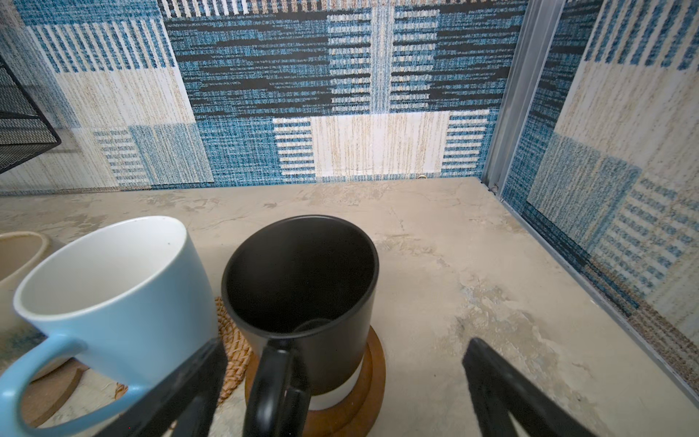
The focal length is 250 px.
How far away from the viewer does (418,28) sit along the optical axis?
384 mm

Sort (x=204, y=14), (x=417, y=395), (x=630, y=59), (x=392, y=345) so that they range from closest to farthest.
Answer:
(x=417, y=395) → (x=392, y=345) → (x=630, y=59) → (x=204, y=14)

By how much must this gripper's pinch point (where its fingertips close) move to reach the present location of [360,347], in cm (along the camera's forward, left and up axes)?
(5.4, -1.0, -2.4)

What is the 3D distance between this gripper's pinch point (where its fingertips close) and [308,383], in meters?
0.060

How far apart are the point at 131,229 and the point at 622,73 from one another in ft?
1.636

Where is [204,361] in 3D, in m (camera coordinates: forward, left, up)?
(0.081, 0.047, -0.045)

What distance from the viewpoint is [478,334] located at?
22.1cm

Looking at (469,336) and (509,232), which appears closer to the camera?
(469,336)

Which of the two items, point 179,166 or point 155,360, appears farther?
point 179,166

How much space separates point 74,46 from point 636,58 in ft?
2.476

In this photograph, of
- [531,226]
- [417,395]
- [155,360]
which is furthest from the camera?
[531,226]

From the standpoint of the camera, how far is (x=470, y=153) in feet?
1.581

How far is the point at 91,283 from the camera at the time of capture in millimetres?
171

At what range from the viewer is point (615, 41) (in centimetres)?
27.5

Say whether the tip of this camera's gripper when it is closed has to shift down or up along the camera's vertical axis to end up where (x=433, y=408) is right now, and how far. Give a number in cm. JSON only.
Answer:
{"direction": "down", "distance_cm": 8.0}

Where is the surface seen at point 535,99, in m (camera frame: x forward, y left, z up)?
(0.396, -0.307, 0.174)

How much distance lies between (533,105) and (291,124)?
413mm

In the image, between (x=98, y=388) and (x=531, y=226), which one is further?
(x=531, y=226)

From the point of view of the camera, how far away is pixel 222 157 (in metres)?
0.486

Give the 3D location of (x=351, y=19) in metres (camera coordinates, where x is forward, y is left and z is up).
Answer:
(0.379, -0.009, 0.282)

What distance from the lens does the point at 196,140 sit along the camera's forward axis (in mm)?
470

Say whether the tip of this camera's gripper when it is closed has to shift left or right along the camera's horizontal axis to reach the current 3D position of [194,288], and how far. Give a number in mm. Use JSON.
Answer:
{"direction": "left", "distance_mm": 102}

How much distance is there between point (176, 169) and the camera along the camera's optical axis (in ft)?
1.625

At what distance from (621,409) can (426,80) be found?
42.7 cm

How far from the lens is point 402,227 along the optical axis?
0.350 metres

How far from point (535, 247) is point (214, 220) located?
44.8 centimetres

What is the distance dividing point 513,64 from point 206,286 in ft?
1.708
